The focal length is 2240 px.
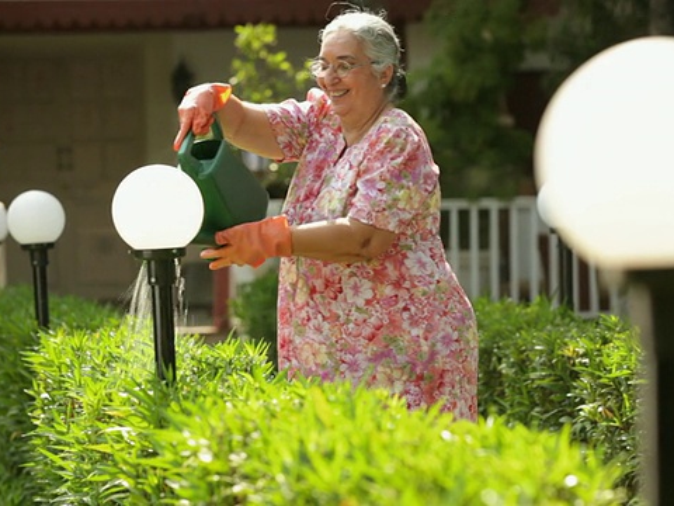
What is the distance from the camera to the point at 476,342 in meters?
5.66

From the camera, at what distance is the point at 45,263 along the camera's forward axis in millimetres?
9288

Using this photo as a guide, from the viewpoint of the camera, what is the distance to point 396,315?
17.9 ft

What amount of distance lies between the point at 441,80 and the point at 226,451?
11.6 meters

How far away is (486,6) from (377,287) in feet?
33.2

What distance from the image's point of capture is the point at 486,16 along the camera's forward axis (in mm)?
15326

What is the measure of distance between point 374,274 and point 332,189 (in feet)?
0.77

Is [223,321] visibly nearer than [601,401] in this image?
No

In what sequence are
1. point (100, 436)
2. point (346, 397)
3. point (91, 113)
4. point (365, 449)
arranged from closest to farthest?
point (365, 449) → point (346, 397) → point (100, 436) → point (91, 113)

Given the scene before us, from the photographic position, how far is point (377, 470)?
3.20 m

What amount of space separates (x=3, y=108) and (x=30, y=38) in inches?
26.5

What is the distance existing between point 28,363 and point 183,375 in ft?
9.98

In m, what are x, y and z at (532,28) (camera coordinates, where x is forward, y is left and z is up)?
(15.59, -1.37, 1.56)

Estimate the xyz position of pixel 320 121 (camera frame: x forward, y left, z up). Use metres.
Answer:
(5.84, 0.04, 0.34)

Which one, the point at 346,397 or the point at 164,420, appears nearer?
the point at 346,397

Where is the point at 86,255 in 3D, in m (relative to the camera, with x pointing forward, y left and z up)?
(20.10, 2.25, -0.02)

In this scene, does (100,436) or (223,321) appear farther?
(223,321)

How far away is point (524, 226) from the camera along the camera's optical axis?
57.4 feet

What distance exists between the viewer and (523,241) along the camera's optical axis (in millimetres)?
17827

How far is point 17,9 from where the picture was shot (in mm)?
17634

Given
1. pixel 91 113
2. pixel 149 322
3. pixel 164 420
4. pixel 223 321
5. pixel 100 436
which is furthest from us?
pixel 91 113

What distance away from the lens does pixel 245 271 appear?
15.2 metres

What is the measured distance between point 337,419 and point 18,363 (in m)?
5.23
